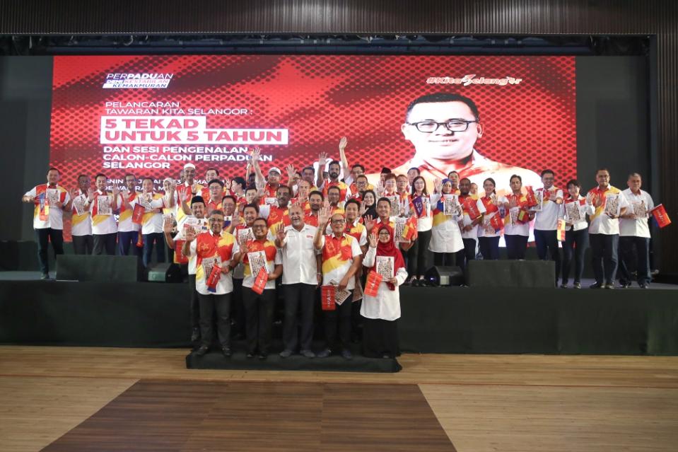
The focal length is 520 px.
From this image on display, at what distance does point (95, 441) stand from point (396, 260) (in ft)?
10.1

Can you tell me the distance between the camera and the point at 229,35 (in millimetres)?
9453

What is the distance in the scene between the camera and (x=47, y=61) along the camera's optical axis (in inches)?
384

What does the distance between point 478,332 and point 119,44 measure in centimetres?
815

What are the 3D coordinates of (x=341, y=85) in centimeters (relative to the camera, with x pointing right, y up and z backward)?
(4, 258, -958)

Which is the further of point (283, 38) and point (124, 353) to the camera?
point (283, 38)

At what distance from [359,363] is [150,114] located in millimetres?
6578

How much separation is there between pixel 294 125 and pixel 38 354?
5.58 meters

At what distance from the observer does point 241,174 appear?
9.57 m

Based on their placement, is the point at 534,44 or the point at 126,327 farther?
the point at 534,44

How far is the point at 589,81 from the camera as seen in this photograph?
31.3 feet

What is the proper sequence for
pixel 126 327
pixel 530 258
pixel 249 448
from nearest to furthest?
pixel 249 448 → pixel 126 327 → pixel 530 258

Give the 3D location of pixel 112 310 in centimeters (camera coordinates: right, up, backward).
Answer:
(-270, -101, -625)

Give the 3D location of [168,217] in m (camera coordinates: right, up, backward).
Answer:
(-1.85, 0.09, -5.68)

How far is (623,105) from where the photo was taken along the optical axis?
9.61 meters

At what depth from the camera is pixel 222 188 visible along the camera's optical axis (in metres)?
6.34

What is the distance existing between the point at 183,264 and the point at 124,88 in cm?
492

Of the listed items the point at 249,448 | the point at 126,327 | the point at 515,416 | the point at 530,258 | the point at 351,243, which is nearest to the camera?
the point at 249,448

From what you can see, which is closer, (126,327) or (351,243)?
(351,243)

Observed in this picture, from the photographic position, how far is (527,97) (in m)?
9.43

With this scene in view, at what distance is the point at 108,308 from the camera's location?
624cm

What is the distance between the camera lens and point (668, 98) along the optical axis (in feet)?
30.5

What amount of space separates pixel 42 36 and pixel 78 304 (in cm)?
615
